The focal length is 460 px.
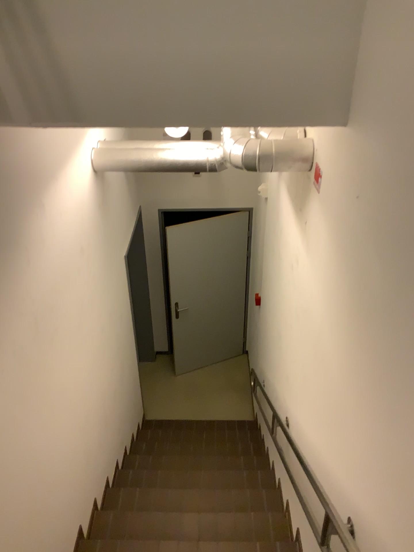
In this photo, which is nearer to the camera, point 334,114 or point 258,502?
point 334,114

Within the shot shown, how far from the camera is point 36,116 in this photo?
60.6 inches

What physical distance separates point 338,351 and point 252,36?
1101 millimetres

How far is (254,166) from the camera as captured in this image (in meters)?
2.21

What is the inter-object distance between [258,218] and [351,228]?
3.13 meters

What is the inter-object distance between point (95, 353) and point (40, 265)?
1.09m

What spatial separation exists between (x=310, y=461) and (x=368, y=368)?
100 centimetres

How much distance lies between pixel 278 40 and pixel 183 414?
4098 millimetres

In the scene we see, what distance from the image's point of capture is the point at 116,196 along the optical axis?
357cm

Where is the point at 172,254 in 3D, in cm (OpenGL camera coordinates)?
(-34, 16, -467)

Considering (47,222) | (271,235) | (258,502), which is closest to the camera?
(47,222)

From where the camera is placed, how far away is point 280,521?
2.71 meters

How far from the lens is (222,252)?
4953mm

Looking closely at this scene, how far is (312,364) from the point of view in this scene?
213 centimetres

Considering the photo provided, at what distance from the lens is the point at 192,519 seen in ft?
8.98

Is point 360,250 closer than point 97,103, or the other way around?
point 360,250

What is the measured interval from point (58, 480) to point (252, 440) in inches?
94.1

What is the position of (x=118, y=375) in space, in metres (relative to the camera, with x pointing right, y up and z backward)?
(-0.68, -0.81, -3.53)

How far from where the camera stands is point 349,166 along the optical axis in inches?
59.8

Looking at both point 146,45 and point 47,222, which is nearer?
point 146,45

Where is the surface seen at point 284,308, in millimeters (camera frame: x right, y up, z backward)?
(497, -243, -2900)

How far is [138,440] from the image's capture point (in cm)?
411

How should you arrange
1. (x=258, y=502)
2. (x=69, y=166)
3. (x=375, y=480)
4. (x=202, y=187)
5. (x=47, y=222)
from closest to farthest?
(x=375, y=480) < (x=47, y=222) < (x=69, y=166) < (x=258, y=502) < (x=202, y=187)
